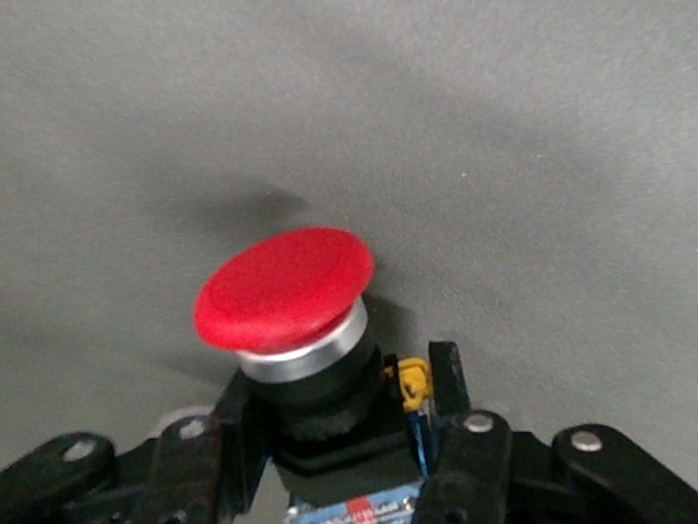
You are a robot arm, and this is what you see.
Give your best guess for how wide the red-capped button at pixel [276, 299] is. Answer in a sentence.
From the image, the width of the red-capped button at pixel [276, 299] is estimated at 0.039 meters.
